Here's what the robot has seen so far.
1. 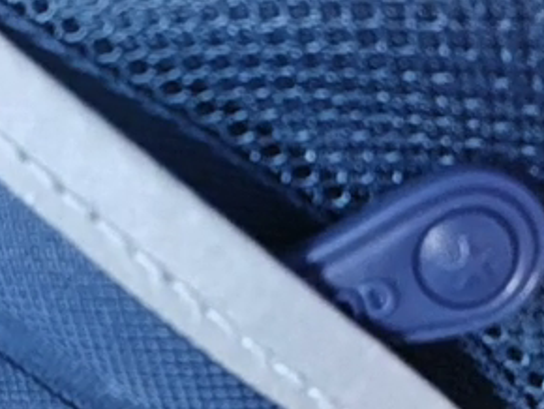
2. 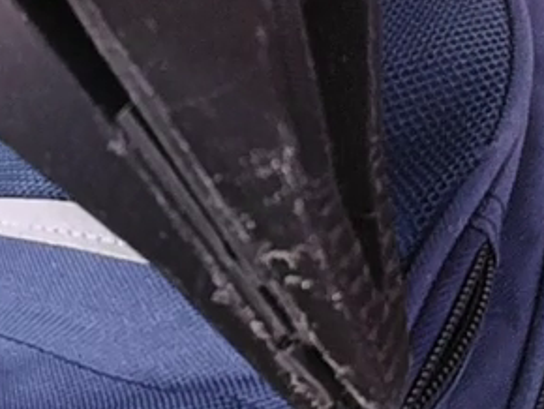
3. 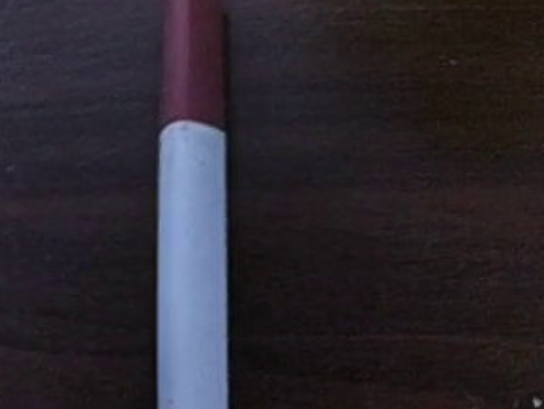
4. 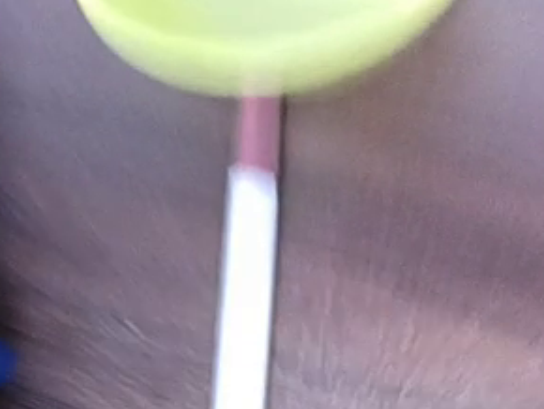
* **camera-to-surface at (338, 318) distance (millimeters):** 174
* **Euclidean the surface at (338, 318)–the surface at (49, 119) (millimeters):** 117
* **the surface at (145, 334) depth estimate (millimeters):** 186
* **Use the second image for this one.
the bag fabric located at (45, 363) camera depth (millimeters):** 114
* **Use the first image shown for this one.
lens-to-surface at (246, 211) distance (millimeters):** 62
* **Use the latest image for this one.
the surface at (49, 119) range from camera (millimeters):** 207
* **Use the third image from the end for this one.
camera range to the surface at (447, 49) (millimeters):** 119
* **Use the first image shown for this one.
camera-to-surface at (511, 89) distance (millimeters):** 57
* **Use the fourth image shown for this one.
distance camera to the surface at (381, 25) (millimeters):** 130
